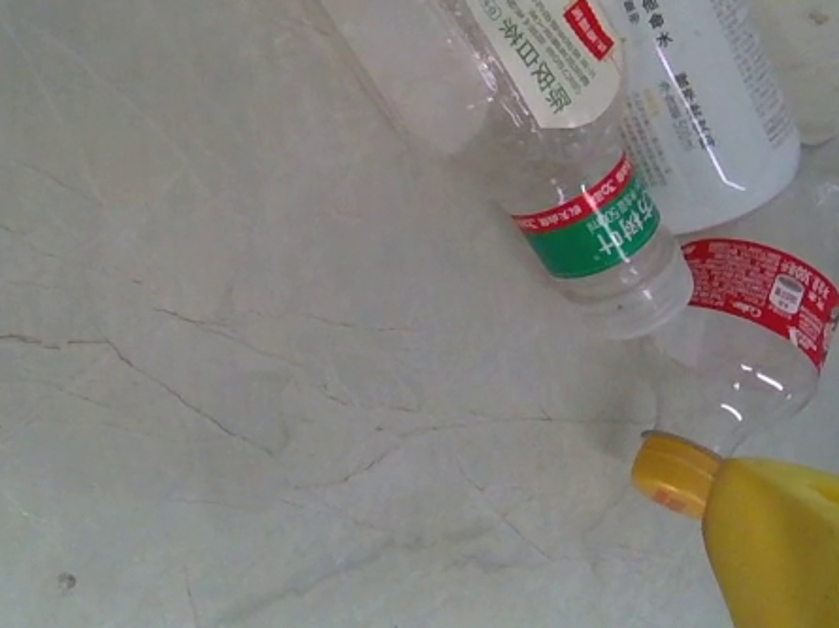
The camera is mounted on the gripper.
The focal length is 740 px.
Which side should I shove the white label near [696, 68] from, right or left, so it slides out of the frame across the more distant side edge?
Right.
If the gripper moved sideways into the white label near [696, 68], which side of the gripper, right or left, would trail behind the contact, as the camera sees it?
Left.
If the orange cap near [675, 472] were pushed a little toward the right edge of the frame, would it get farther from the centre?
Yes.
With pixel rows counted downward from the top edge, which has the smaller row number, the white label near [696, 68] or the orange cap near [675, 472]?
The white label.
